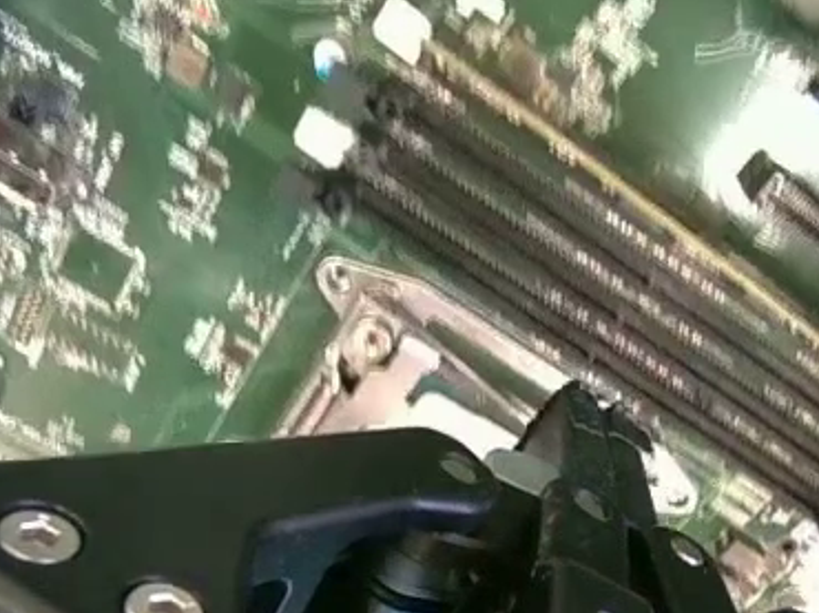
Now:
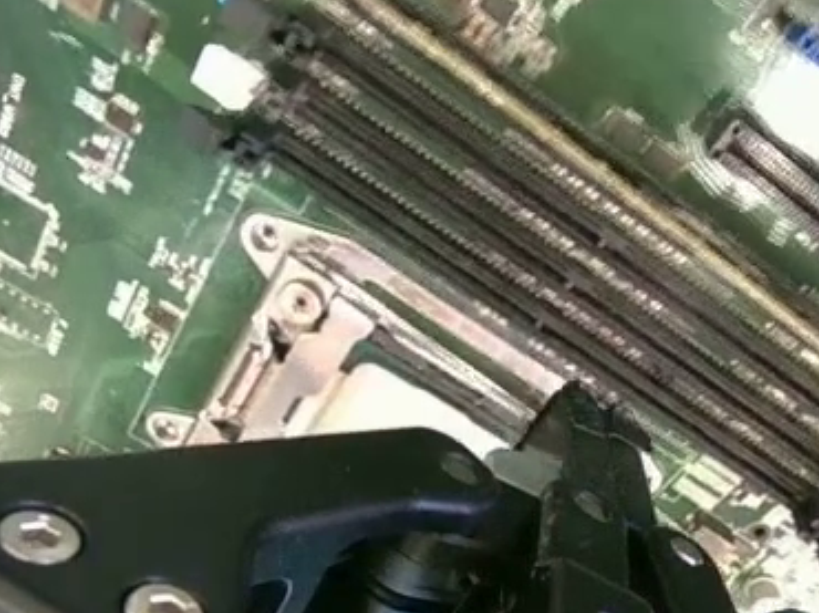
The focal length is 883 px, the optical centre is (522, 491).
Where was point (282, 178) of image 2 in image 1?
[360, 226]
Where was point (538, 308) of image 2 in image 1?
[591, 343]
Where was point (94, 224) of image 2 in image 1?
[178, 268]
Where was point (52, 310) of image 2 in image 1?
[131, 348]
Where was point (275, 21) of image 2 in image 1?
[369, 90]
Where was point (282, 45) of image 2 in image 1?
[373, 111]
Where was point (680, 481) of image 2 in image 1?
[716, 500]
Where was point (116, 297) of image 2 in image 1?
[193, 335]
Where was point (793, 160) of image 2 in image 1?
out of view
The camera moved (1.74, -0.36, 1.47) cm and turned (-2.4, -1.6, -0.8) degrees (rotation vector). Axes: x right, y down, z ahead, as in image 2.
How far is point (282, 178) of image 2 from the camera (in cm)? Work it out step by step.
Match in image 1: (360, 226)
Lens distortion: small
Without the rotation = (360, 226) rotated by (2.4, 1.6, 0.8) degrees = (387, 184)
Disparity in x = 387 - 282 = 105 px
Pixels from centre = 387 - 522 = -135 px
Depth = (focal length * move right - pixels from centre * move ahead) / disparity = (883 * 1.74 - (-135) * 1.47) / 105 = (1536.42 - (-198.45)) / 105 = 1734.87 / 105 = 16.5 cm
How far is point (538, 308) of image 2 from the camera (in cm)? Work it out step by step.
Match in image 1: (591, 343)
Lens distortion: small
Without the rotation = (591, 343) rotated by (2.4, 1.6, 0.8) degrees = (619, 305)
Disparity in x = 619 - 538 = 81 px
Pixels from centre = 619 - 522 = 97 px
Depth = (focal length * move right - pixels from centre * move ahead) / disparity = (883 * 1.74 - 97 * 1.47) / 81 = (1536.42 - 142.59) / 81 = 1393.83 / 81 = 17.2 cm
